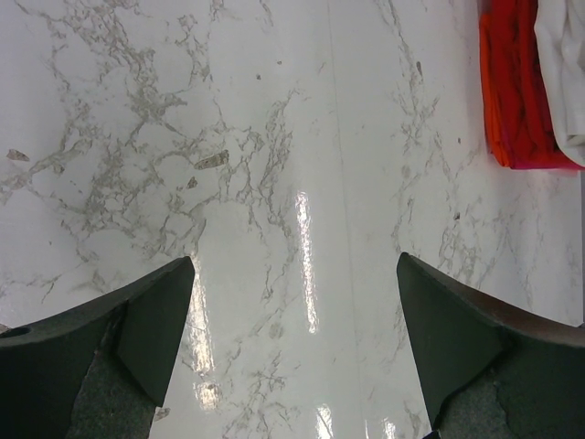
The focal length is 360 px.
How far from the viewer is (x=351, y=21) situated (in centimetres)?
30.6

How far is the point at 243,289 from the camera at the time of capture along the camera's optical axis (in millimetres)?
257

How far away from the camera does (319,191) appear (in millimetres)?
292

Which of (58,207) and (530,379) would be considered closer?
(530,379)

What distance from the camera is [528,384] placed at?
65 millimetres

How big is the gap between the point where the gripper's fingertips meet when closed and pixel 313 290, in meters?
0.15

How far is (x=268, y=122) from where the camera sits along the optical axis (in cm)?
26.5

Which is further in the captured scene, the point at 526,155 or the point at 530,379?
the point at 526,155

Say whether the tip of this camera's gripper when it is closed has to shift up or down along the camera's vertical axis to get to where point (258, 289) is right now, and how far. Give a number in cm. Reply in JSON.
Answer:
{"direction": "down", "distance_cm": 3.2}

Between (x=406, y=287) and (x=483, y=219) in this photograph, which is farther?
(x=483, y=219)

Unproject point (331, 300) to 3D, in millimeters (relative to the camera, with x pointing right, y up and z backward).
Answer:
(28, -67, -302)

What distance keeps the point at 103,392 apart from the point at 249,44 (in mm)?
241

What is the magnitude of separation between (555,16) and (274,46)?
0.29 m

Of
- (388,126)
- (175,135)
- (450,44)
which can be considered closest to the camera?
(175,135)

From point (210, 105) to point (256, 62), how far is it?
50 millimetres

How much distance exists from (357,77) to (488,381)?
28.4cm

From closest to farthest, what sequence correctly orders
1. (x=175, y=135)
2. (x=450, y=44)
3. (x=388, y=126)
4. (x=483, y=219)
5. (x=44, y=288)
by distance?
(x=44, y=288) < (x=175, y=135) < (x=388, y=126) < (x=450, y=44) < (x=483, y=219)

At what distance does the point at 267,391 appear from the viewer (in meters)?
0.27

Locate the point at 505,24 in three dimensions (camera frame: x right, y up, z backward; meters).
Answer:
(0.225, 0.213, -0.384)

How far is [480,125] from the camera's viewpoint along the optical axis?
0.42 meters

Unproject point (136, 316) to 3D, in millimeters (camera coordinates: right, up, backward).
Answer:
(-44, -26, -96)

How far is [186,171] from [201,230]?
1.56 inches

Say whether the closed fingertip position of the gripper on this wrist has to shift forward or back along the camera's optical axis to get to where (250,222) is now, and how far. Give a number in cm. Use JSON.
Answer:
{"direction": "forward", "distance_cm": 11.0}

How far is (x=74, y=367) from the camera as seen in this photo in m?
0.07

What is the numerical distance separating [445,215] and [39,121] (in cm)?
36.0

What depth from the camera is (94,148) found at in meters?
0.20

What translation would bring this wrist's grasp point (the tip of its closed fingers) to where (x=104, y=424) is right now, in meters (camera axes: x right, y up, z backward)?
(-0.043, -0.029, 0.067)
